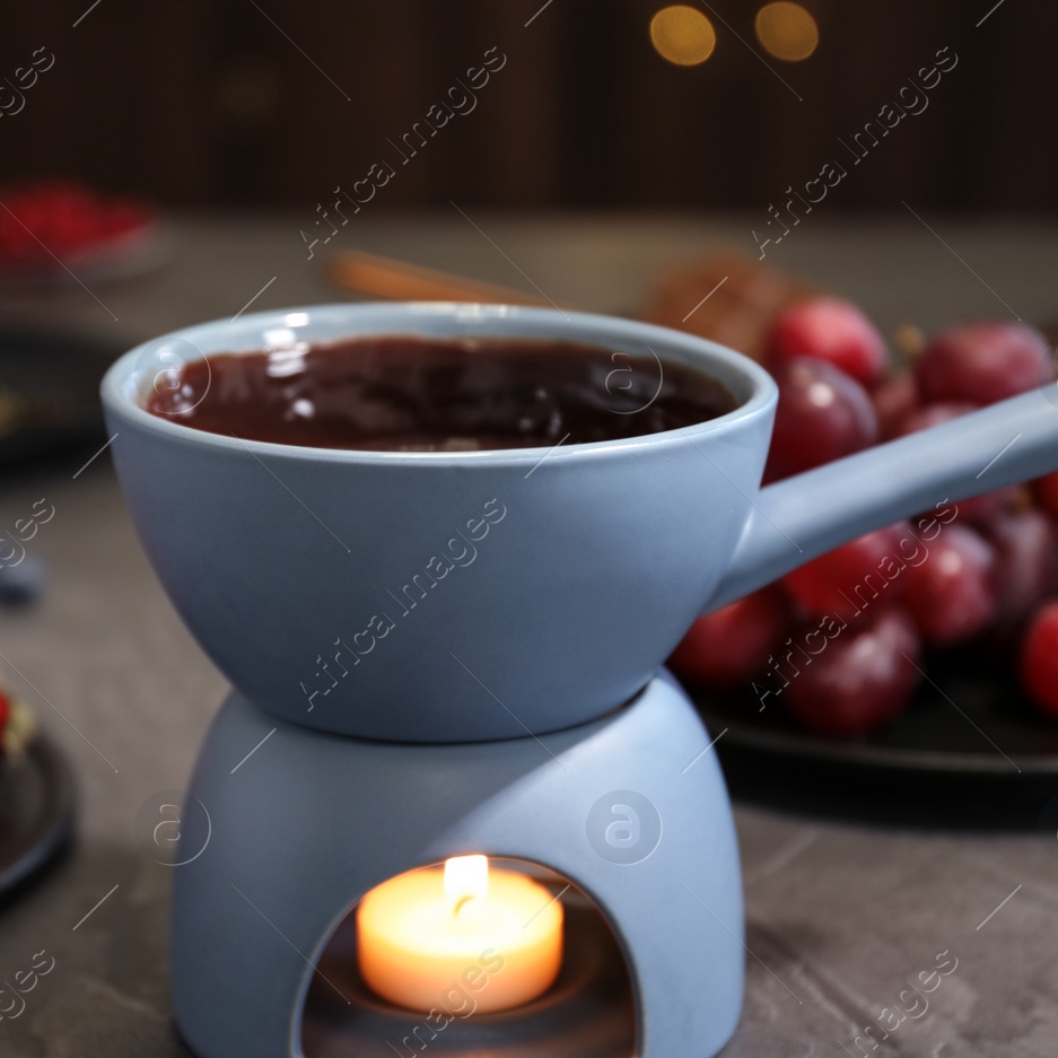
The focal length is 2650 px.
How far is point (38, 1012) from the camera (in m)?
0.533
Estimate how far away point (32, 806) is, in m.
0.593
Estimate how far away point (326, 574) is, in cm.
47.8
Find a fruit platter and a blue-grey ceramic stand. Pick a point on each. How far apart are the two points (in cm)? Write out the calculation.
Fruit platter: pixel (19, 237), depth ≈ 105.2 cm
Blue-grey ceramic stand: pixel (428, 813), depth ≈ 49.6 cm
Difference in the image plane ≈ 24.1 cm
Depth difference = 105.2 - 49.6 = 55.6 cm
Total distance = √(difference in the image plane² + depth difference²) = √(24.1² + 55.6²) = 60.6 cm
